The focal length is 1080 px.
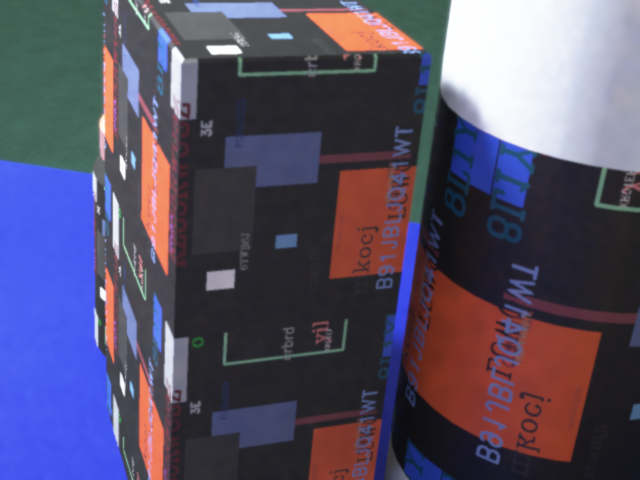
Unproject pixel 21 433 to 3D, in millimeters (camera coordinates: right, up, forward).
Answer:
(-108, -70, 390)

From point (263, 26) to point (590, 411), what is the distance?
0.427 feet

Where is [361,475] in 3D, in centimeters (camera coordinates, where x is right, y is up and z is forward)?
(1.2, -7.0, 32.0)

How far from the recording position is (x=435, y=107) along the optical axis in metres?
2.500

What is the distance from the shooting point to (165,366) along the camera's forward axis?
0.289 m

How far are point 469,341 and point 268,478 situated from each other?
0.235ft

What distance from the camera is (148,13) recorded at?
10.77 inches

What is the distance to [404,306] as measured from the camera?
493mm

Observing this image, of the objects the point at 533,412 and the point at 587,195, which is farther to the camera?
the point at 533,412

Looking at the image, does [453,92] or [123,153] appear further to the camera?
[123,153]

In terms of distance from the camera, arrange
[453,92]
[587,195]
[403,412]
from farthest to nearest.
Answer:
1. [403,412]
2. [453,92]
3. [587,195]

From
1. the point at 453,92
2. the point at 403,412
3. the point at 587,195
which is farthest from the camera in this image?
the point at 403,412

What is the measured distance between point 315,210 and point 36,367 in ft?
0.652

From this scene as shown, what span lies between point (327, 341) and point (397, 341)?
0.580 ft

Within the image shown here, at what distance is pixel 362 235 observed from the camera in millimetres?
280

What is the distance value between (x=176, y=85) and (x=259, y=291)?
6.0cm

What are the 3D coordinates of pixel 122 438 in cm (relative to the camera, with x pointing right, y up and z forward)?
(-6.9, -6.9, 37.4)

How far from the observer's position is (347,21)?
281 mm

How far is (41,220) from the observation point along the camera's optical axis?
1.763 feet

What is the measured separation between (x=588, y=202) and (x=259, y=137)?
3.13 inches

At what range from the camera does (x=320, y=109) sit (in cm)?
25.9

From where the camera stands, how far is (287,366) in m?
0.292

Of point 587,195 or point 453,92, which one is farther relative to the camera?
point 453,92
